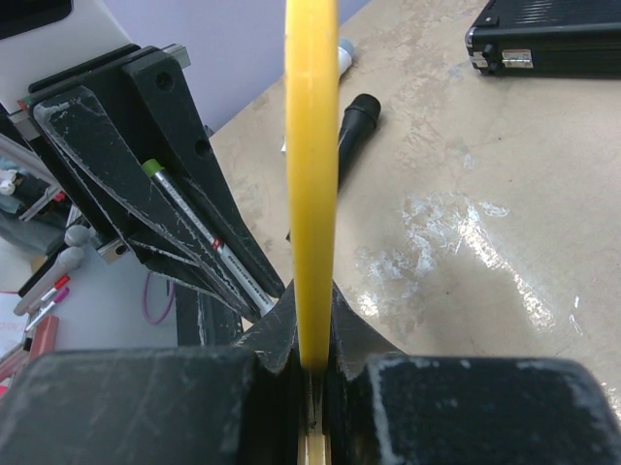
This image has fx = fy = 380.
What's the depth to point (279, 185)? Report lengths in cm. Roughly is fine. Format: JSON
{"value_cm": 61}
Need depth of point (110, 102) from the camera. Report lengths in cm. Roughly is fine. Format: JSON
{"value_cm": 16}
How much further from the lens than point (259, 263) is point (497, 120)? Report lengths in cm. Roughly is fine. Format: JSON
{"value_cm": 26}
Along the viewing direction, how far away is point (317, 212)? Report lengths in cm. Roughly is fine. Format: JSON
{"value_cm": 6}
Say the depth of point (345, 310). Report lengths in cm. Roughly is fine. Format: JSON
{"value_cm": 11}
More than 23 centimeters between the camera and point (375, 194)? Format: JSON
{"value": true}
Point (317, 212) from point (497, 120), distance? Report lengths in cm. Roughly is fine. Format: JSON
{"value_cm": 45}
